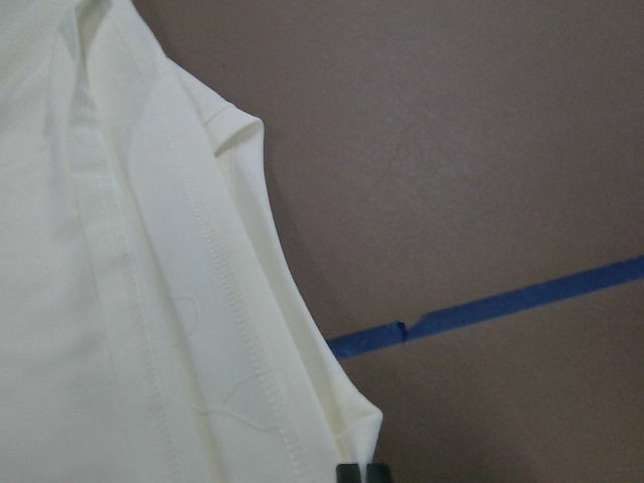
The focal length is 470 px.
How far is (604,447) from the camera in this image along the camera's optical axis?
0.183 meters

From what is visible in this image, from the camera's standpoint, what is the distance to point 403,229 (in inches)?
9.03

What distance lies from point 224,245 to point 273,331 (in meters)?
0.049

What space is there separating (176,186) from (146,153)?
0.098ft

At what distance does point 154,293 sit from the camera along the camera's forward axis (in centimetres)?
22.0

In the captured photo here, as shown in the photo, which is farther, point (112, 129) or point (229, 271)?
point (112, 129)

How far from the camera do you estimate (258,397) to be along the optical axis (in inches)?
7.48

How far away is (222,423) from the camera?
0.192m

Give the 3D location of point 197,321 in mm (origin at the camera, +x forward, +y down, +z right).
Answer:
(210, 37, -57)

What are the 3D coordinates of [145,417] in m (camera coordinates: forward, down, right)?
(0.199, 0.076, -0.076)

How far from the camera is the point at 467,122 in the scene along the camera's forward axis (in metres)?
0.251

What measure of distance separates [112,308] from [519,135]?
0.732 feet

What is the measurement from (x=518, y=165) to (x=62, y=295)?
23.9 centimetres

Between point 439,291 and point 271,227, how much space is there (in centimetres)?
8.5

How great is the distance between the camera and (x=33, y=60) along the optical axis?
29.7cm

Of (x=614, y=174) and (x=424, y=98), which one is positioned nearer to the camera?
(x=614, y=174)

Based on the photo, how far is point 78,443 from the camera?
0.200 metres

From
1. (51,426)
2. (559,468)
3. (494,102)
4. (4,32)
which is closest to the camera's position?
(559,468)

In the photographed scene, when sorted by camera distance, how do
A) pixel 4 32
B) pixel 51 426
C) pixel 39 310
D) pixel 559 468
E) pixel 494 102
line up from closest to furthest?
pixel 559 468
pixel 51 426
pixel 39 310
pixel 494 102
pixel 4 32

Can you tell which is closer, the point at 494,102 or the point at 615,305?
the point at 615,305

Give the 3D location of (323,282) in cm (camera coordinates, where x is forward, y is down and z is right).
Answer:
(22.2, 2.0, 0.0)

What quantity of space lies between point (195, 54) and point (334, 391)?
22.3cm

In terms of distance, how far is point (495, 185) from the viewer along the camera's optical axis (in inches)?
9.23
